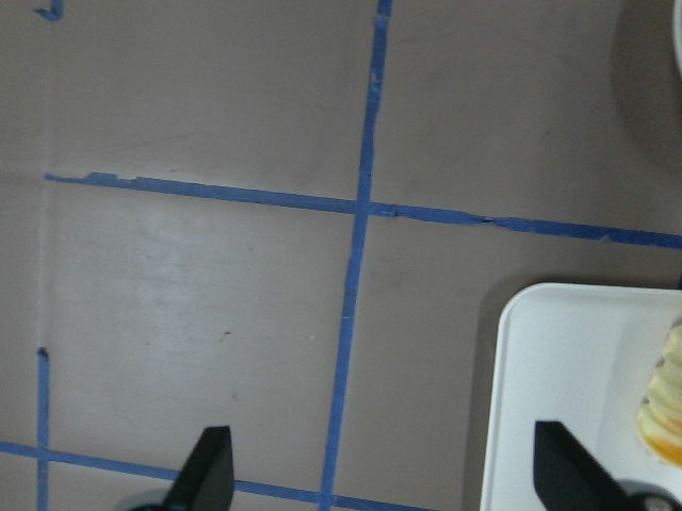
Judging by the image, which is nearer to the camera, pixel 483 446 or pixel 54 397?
pixel 483 446

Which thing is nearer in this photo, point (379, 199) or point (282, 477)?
point (379, 199)

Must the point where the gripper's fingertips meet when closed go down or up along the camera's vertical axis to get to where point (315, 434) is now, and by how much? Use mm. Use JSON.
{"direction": "down", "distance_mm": 87}

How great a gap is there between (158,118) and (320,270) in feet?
0.549

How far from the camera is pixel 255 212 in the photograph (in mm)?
374

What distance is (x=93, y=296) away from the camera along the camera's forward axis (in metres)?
0.396

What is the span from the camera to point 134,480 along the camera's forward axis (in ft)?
1.368

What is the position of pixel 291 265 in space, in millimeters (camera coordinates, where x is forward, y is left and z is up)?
(378, 43, -10)

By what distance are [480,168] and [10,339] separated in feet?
1.320

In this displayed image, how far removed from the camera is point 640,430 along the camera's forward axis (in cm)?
35.4

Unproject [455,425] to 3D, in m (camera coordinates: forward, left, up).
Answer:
(0.385, -0.084, -0.136)

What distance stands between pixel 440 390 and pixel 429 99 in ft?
0.717

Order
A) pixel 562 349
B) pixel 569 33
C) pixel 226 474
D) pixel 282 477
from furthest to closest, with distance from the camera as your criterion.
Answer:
pixel 282 477, pixel 562 349, pixel 569 33, pixel 226 474

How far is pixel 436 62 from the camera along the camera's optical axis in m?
0.347

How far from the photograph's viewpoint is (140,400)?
0.406 m

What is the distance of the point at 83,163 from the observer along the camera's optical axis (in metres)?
0.380

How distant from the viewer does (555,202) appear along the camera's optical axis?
1.160ft

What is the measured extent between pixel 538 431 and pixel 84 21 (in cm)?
40.3

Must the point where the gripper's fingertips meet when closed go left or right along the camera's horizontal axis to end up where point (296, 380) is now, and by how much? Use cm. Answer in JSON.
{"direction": "left", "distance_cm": 5.1}

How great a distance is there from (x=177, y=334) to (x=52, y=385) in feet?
0.396

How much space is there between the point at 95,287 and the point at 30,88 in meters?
0.161

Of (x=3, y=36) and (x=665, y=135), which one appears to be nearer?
(x=665, y=135)

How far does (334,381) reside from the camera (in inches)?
15.30

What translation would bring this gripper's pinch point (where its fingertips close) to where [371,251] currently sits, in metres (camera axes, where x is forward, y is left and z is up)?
(0.211, -0.007, 0.060)

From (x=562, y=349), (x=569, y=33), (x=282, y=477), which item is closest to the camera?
(x=569, y=33)

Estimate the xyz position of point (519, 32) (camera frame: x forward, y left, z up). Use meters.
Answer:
(0.340, -0.119, 0.152)

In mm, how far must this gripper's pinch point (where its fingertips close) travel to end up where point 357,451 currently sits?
256
